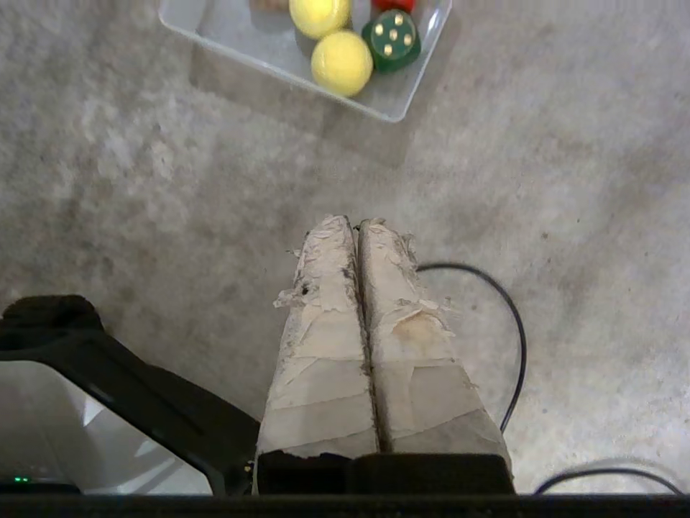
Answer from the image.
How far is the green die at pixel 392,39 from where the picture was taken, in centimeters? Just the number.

46.8

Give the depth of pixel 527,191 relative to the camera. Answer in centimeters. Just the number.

54.3

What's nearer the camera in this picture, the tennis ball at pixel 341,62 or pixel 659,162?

tennis ball at pixel 341,62

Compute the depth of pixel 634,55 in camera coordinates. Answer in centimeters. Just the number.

52.9

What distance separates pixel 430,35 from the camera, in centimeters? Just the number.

48.7

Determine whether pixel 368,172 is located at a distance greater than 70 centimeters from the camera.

nope

